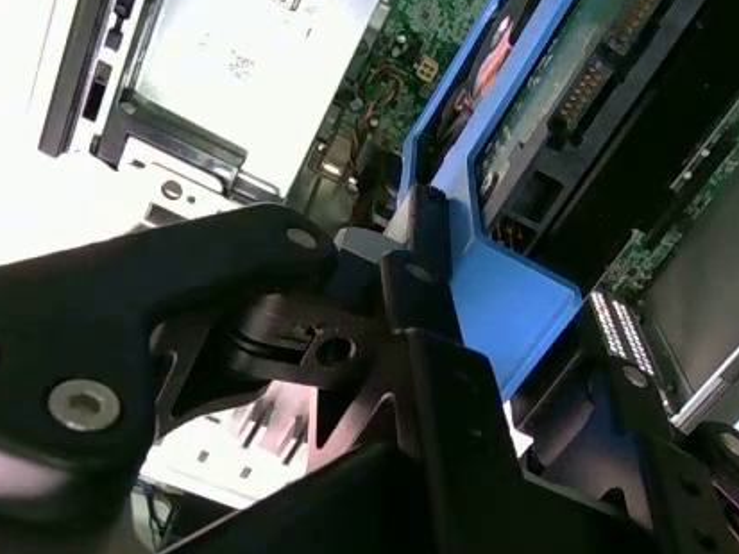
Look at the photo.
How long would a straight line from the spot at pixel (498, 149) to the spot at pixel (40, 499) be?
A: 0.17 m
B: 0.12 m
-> B
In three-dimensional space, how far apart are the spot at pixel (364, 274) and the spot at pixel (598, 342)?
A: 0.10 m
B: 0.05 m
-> B
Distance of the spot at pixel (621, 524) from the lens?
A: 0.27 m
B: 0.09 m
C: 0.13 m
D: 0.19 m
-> B
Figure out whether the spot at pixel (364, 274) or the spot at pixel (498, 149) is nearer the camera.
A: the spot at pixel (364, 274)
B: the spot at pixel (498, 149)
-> A
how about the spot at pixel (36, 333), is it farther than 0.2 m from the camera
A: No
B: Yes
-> A
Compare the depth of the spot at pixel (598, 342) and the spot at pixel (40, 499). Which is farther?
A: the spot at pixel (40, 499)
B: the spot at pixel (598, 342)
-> B
